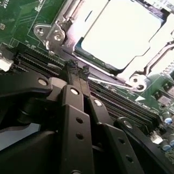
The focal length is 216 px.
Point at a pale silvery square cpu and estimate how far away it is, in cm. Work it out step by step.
Pixel: (119, 30)
Endpoints: (102, 60), (142, 6)
Apparent size = sqrt((142 - 102)^2 + (60 - 6)^2) = 67 px
True size ≈ 4.4 cm
Depth = focal length * true size / apparent size = 216 * 4.4 / 67 = 14.2 cm
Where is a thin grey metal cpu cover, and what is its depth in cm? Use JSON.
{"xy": [67, 8], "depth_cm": 13.9}
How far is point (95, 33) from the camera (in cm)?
14.6
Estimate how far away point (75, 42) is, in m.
0.150
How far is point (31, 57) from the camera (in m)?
0.163
